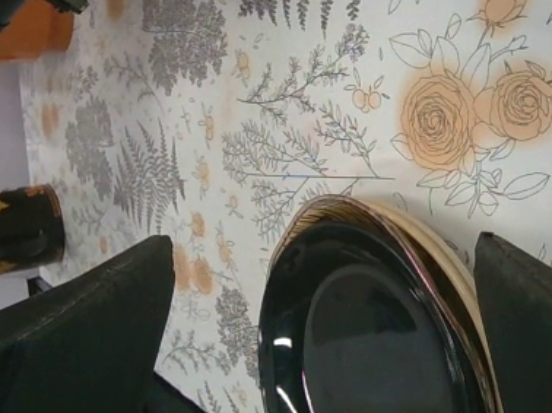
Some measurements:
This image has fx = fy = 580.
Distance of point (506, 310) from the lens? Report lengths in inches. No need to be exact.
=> 5
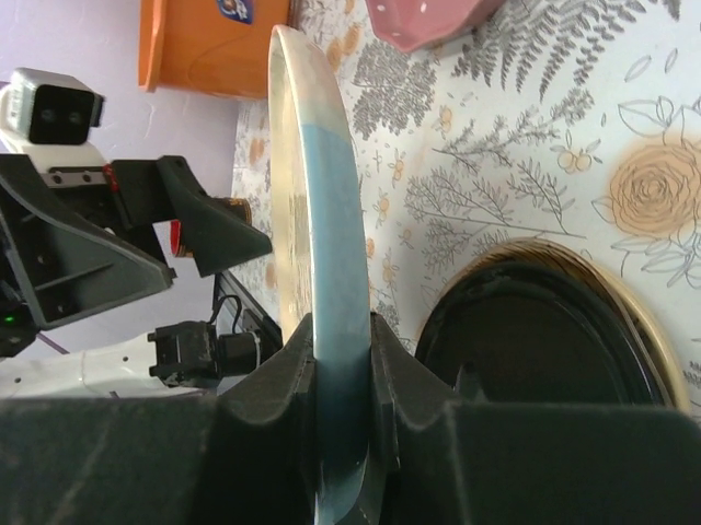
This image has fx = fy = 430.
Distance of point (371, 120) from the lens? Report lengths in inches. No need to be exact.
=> 15
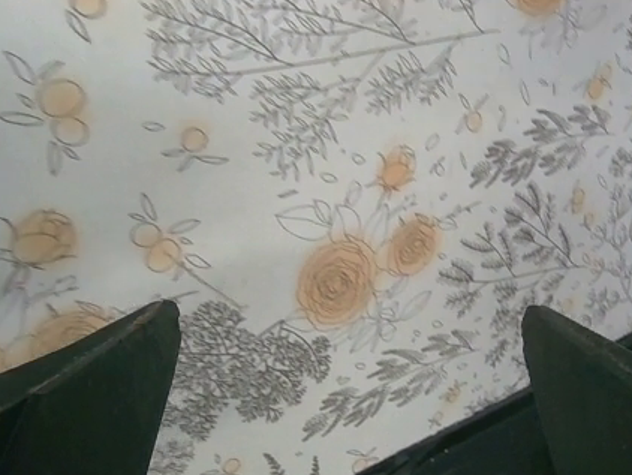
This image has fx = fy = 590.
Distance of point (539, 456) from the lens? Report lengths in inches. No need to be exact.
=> 15
